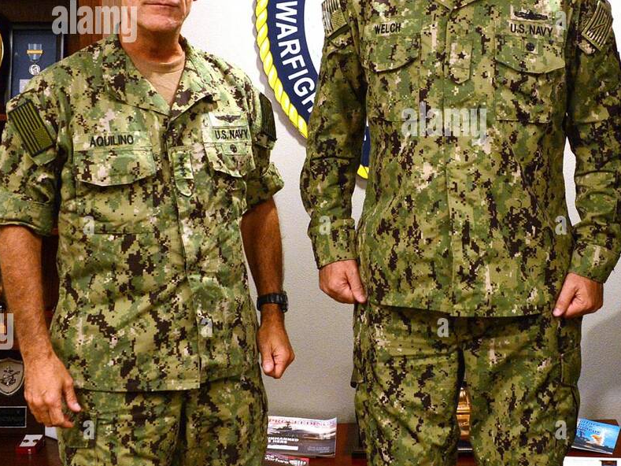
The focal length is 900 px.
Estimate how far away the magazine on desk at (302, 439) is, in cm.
310.9
